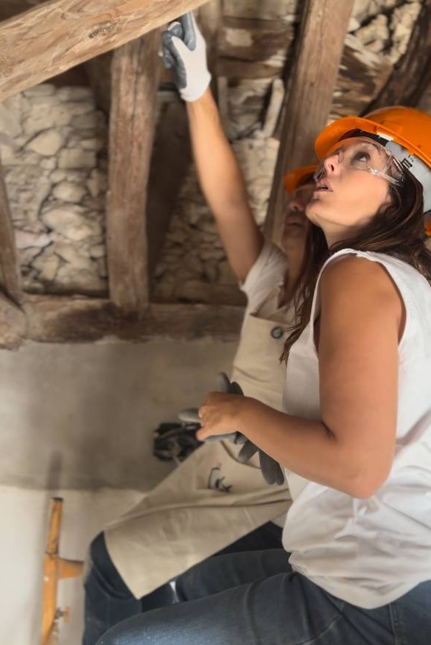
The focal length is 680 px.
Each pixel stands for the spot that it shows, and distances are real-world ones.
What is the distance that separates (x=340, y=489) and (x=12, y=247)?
3.91ft

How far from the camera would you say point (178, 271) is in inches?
80.5

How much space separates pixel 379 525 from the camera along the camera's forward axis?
1.02 m

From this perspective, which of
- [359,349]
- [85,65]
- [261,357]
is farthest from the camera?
[85,65]

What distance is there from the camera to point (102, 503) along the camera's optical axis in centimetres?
191

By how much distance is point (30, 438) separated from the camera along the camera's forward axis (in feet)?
6.35

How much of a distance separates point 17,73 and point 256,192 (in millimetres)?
1030

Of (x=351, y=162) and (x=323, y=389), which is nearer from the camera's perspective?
(x=323, y=389)

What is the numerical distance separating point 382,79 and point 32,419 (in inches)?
52.5

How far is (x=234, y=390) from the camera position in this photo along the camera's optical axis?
50.1 inches

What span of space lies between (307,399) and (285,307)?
1.47ft

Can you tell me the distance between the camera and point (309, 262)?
132 cm

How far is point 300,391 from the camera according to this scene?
42.3 inches

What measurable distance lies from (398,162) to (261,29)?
0.73m

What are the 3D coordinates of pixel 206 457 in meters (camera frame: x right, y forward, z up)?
(-0.02, 1.60, -0.32)

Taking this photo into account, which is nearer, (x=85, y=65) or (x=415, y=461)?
(x=415, y=461)

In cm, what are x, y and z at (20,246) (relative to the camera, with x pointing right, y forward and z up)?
(-56, 196, 22)

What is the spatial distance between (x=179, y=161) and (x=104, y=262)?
36 centimetres

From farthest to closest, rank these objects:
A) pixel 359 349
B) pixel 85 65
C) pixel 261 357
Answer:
pixel 85 65, pixel 261 357, pixel 359 349

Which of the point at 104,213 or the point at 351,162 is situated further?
the point at 104,213

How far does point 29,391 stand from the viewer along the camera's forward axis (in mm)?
1979

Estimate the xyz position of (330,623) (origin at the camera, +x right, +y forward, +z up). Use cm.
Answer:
(18, 104, -46)

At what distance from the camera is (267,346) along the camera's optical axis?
1479 mm
